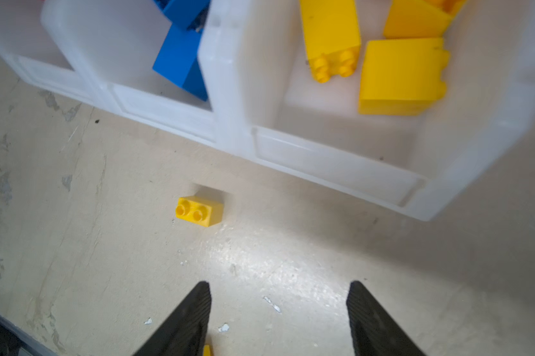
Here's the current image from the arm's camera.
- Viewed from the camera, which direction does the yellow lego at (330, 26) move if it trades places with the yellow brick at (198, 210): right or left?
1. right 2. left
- 2. left
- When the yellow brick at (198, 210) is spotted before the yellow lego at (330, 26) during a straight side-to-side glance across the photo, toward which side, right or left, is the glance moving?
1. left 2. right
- 2. right
